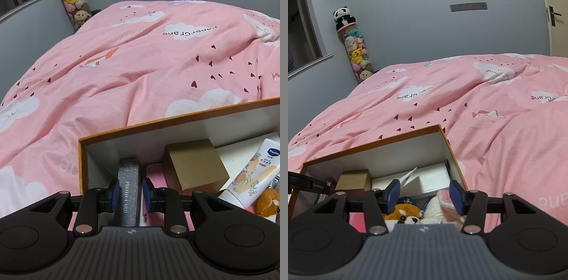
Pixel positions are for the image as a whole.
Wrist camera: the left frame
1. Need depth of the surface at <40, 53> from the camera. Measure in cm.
The camera is 116.0 centimetres from the surface at <40, 53>.
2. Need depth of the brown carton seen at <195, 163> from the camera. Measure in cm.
The camera is 16.5 centimetres from the brown carton seen at <195, 163>.
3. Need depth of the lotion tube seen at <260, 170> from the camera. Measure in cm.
The camera is 15.1 centimetres from the lotion tube seen at <260, 170>.
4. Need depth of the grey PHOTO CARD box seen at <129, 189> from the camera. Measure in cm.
The camera is 17.4 centimetres from the grey PHOTO CARD box seen at <129, 189>.
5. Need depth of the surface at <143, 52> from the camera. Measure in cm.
The camera is 34.9 centimetres from the surface at <143, 52>.
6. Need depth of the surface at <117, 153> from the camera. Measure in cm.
The camera is 17.5 centimetres from the surface at <117, 153>.
